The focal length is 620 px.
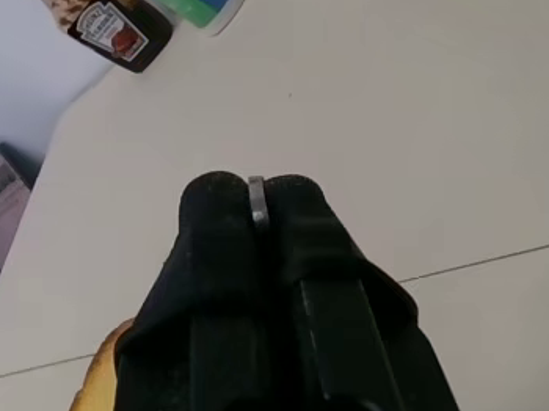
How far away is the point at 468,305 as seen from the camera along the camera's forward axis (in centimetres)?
23.3

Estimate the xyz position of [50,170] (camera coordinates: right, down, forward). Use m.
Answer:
(-0.289, -0.044, 0.768)

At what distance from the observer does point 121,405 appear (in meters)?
0.06

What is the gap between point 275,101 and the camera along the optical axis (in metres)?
0.41

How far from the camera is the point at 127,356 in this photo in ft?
0.22

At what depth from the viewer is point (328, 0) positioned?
40.9 cm

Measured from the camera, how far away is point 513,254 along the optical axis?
9.04 inches

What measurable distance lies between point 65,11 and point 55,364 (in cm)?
34.8

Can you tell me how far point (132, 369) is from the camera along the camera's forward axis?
0.214 feet

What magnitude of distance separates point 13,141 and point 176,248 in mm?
987

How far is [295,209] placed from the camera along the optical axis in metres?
0.08

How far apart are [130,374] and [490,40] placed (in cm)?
26.0

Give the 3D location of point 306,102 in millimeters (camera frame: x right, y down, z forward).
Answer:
(19, -62, 374)

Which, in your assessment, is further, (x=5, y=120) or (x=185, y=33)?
(x=5, y=120)

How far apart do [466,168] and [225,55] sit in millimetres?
291

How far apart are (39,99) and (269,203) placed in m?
0.85

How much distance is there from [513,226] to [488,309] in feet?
0.10

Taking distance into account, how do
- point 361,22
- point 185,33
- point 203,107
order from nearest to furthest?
1. point 361,22
2. point 203,107
3. point 185,33

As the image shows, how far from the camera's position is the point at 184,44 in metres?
0.59

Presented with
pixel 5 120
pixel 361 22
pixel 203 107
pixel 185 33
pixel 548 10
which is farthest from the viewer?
pixel 5 120

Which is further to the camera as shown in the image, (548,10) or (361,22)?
(361,22)

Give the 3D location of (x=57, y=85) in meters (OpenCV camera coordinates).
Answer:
(-0.302, -0.167, 0.821)

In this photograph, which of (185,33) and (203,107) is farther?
(185,33)
